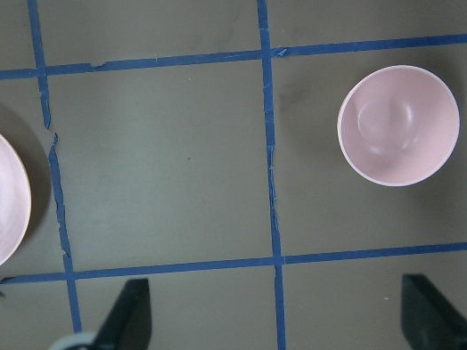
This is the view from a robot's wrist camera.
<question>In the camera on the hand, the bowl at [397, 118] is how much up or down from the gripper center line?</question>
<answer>Looks like 48 mm up.</answer>
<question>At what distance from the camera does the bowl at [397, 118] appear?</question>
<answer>It's about 451 mm away.</answer>
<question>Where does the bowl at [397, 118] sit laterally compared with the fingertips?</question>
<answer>Around 155 mm right.</answer>
